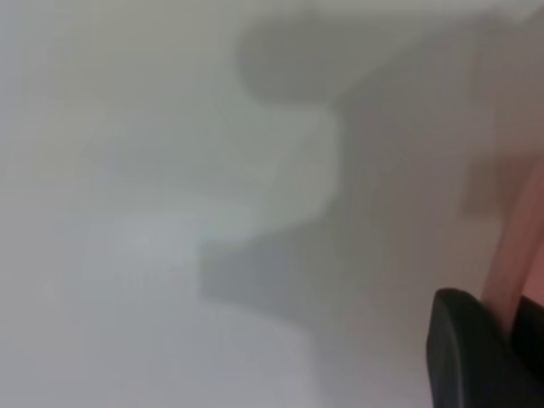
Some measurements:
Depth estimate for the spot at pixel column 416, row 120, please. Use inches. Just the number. 7.1
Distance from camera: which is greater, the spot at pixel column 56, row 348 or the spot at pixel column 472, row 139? spot at pixel column 56, row 348
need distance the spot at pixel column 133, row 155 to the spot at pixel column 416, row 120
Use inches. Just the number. 4.1
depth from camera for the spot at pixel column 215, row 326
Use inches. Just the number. 8.2
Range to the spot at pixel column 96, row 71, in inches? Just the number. 7.5
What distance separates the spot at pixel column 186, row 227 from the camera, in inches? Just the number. 7.9
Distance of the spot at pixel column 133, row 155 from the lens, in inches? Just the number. 7.7
